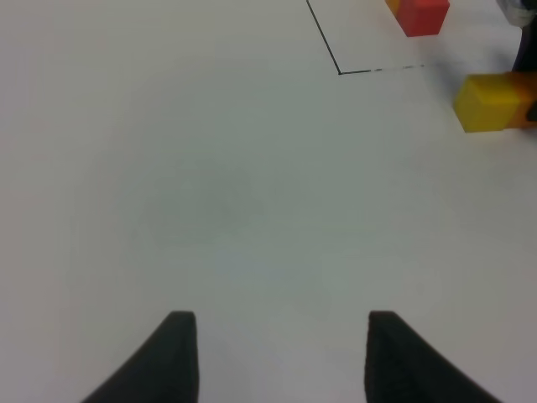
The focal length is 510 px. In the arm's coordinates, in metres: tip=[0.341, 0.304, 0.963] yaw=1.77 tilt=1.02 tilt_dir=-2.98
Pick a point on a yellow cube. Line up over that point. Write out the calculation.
Yellow cube: at (487, 101)
Spot straight below the gripper: below the image
Gap right in the image ≈ 0.210 m
Gap up in the image ≈ 0.304 m
Image right, in the arm's axes = (cos(yaw), sin(yaw)) = (cos(1.77), sin(1.77)) = (-0.198, 0.980)
Image up, in the arm's axes = (-sin(yaw), cos(yaw)) = (-0.980, -0.198)
Move = gap right × image right + gap up × image up = 0.210 × (-0.198, 0.980) + 0.304 × (-0.980, -0.198) = (-0.339, 0.146) m
Goal = tip + move = (0.341, 0.304) + (-0.339, 0.146) = (0.002, 0.450) m
Distance to move = √((-0.339)² + 0.146²) = 0.369 m
Lined up before moving (within 0.02 m)? 0.369 ≥ 0.02, so no
